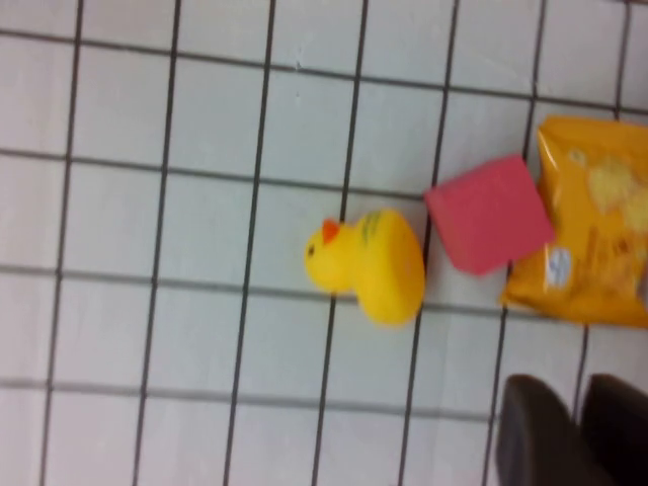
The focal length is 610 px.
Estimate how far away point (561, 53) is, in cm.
27.8
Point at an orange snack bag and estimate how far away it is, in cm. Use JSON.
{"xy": [585, 277], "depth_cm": 26.1}
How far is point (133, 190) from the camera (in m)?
0.264
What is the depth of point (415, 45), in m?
0.270
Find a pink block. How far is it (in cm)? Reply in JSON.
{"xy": [489, 217], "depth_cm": 24.6}
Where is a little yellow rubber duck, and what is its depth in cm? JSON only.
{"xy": [372, 257], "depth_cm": 23.6}
